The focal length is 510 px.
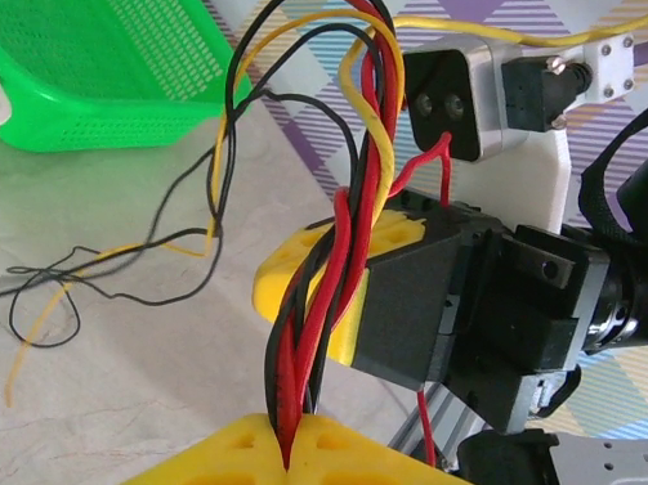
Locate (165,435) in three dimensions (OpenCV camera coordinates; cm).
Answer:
(-11.2, 13.7, 34.6)

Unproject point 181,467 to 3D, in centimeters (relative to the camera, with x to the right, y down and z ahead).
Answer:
(-2.0, 3.2, 7.0)

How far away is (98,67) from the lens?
500 millimetres

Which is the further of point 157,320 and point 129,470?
point 157,320

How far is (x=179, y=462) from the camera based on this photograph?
7.1 centimetres

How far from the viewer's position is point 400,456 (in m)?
0.07

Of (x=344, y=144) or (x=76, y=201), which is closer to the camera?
(x=76, y=201)

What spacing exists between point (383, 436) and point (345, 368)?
0.08 meters

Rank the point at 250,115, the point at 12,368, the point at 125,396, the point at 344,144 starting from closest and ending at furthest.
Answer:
the point at 12,368
the point at 125,396
the point at 250,115
the point at 344,144

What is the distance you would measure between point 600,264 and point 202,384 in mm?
311

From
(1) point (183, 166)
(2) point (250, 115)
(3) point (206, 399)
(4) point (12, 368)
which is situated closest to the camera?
(4) point (12, 368)

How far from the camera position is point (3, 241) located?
1.102ft

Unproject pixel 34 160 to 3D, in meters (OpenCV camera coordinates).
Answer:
(-0.234, -0.067, 0.390)

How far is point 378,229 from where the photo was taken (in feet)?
0.61

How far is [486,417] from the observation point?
0.589ft

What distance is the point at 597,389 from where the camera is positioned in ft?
2.23

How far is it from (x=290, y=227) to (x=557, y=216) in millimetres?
437

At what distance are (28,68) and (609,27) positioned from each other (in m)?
0.61

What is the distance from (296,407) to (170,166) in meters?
0.46

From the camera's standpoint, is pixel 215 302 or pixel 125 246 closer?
pixel 125 246

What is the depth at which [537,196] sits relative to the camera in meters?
0.19

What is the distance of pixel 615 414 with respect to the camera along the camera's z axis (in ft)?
2.21

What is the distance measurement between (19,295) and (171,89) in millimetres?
295
